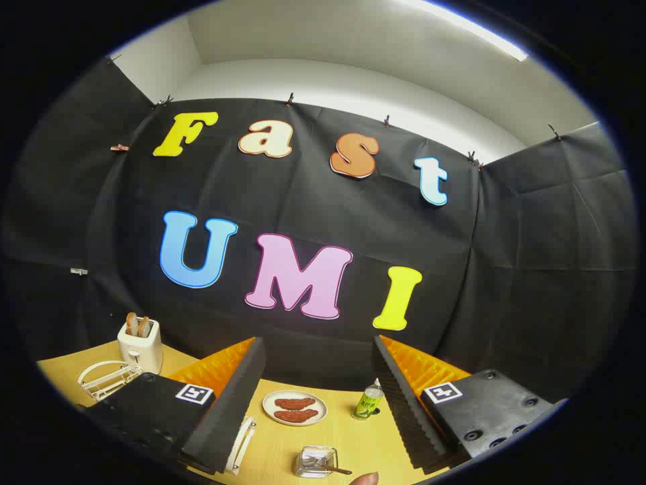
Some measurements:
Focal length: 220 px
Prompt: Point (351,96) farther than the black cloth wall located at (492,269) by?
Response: In this image, point (351,96) is behind the black cloth wall located at (492,269) by roughly 18.1 cm.

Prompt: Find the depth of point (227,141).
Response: In this image, the depth of point (227,141) is roughly 80.3 cm.

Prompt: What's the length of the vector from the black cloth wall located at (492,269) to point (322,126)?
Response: The real-world distance between the black cloth wall located at (492,269) and point (322,126) is approximately 105.9 cm.

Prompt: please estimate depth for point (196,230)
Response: The camera is separated from point (196,230) by 75.1 cm.

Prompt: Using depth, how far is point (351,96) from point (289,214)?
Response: Taking depth into account, point (351,96) and point (289,214) are 87.1 cm apart.

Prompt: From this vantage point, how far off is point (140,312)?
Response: The depth of point (140,312) is 68.2 cm.

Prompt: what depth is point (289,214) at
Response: Along the camera's viewing axis, point (289,214) is 80.5 cm out.

